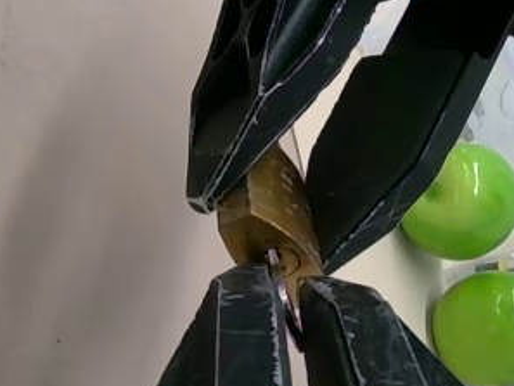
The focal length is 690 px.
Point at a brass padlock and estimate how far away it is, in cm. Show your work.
Location: (265, 212)
Edges: (237, 185), (321, 263)
Apparent size = sqrt((321 - 237)^2 + (263 - 185)^2) = 115 px
Physical size: about 2.0 cm
Depth = focal length * physical size / apparent size = 690 * 2.0 / 115 = 12.0 cm
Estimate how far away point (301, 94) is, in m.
0.109
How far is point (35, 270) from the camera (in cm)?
19.9
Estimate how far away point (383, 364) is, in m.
0.072
